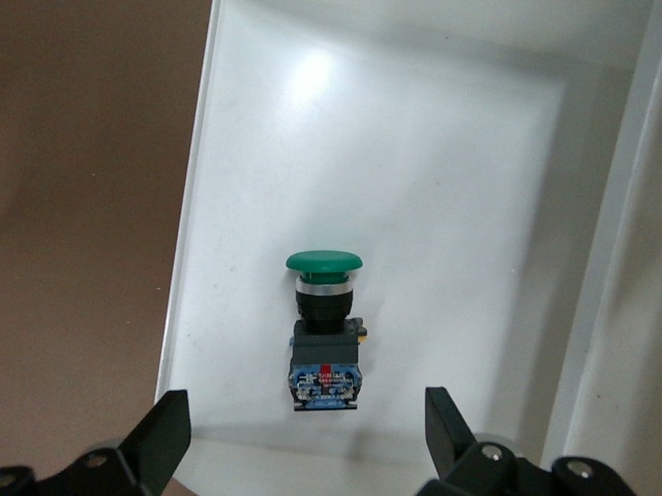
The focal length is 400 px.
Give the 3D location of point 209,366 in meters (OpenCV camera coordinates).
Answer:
(-0.071, 0.067, 0.230)

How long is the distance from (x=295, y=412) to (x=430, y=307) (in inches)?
4.02

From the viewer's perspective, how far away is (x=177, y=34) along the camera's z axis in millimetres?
283

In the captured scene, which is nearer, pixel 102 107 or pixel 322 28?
pixel 322 28

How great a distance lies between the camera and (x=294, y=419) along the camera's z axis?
0.239m

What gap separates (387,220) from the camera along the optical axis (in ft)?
0.739

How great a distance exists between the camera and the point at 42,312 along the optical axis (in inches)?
11.81

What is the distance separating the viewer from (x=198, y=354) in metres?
0.229

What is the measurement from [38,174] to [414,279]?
277 millimetres

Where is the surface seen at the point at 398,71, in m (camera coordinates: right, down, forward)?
(0.036, -0.098, 0.218)

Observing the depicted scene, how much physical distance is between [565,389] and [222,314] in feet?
0.626

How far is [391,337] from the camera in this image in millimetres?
233

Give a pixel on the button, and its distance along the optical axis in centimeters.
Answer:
[326, 331], 20.1 centimeters

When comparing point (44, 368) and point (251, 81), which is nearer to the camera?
point (251, 81)

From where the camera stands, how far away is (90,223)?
29.5cm

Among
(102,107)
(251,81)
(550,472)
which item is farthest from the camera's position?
(102,107)

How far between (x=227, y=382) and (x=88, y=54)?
24.9 centimetres

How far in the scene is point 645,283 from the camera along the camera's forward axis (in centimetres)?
18.4
